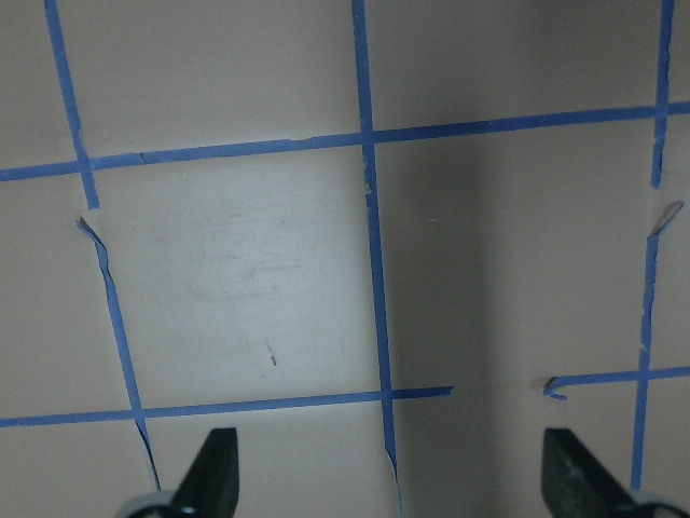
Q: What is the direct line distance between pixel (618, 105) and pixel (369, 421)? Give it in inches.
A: 14.1 inches
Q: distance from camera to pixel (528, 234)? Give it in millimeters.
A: 439 millimeters
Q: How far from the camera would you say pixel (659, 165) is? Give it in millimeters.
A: 422 millimeters
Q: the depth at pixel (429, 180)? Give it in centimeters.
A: 42.8 centimeters
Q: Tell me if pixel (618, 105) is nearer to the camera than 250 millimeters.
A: Nope
